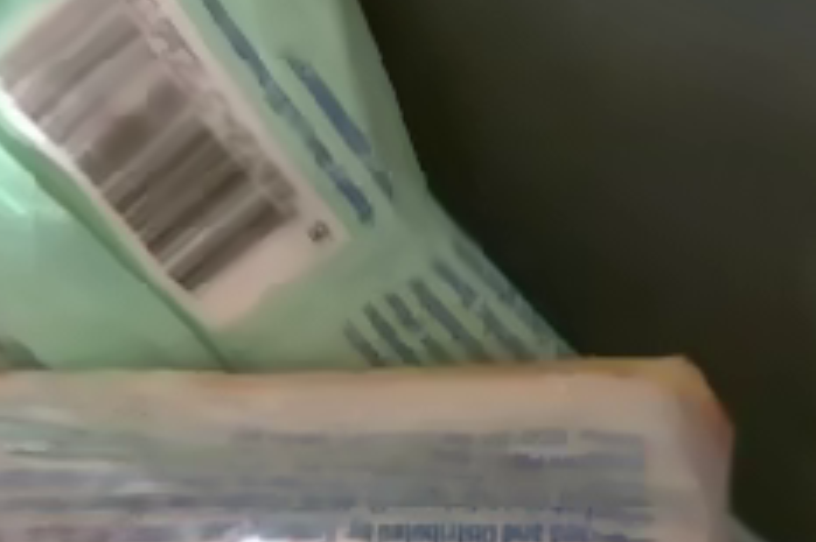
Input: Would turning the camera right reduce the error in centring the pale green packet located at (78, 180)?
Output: no
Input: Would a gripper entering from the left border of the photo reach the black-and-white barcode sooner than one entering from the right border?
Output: yes
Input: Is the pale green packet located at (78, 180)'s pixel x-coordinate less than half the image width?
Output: yes
